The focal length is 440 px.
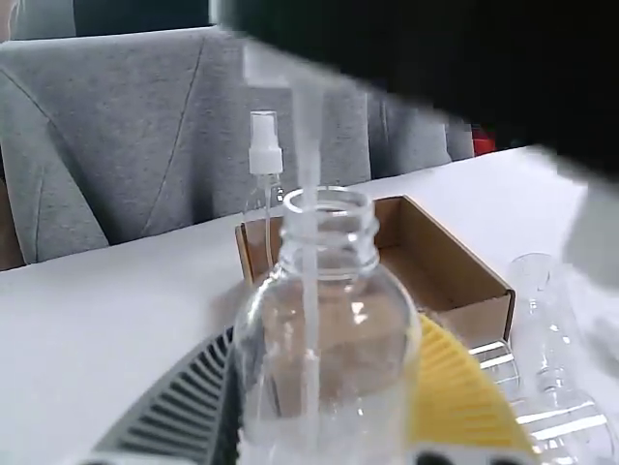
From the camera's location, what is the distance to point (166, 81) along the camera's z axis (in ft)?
1.455

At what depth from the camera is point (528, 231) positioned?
0.440 metres

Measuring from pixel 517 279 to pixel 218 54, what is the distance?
35.7 cm

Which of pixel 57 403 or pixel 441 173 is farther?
pixel 441 173

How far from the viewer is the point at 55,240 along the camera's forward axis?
48.0cm

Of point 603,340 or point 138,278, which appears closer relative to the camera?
point 603,340

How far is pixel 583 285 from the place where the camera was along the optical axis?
35.8cm

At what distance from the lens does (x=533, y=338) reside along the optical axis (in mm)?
313

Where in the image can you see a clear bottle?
[330, 320]

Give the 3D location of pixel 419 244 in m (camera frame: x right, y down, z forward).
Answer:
(0.101, 0.011, 0.406)

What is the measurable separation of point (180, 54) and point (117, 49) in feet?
0.190

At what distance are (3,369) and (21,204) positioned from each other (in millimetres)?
189

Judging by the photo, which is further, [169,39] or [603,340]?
[169,39]

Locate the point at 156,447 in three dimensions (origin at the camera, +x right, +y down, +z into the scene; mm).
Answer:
(-35, 48, 99)

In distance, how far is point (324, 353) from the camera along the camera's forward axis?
0.386 feet

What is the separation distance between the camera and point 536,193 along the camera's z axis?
50.8 centimetres

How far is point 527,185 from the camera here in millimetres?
528
